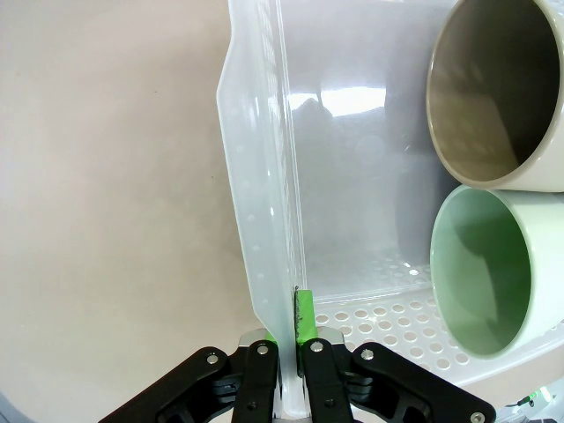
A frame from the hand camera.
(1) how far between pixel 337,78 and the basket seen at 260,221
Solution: 10.3 cm
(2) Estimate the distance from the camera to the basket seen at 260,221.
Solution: 8.8 cm
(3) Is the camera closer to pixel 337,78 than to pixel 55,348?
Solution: Yes
